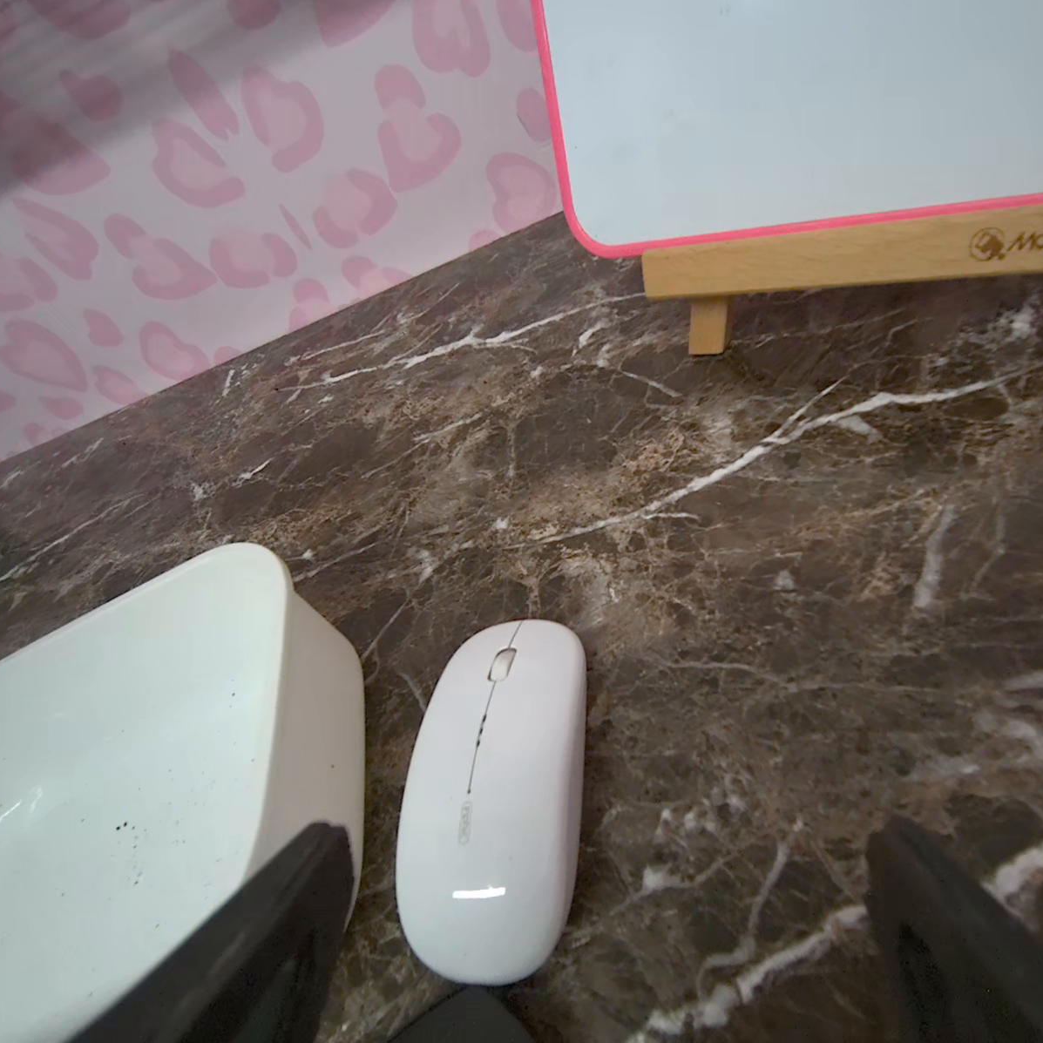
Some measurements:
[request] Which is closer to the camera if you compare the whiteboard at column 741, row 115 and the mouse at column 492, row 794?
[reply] mouse
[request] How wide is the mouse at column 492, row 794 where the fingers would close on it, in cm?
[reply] 5.9
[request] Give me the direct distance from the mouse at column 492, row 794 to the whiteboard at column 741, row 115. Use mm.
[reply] 259
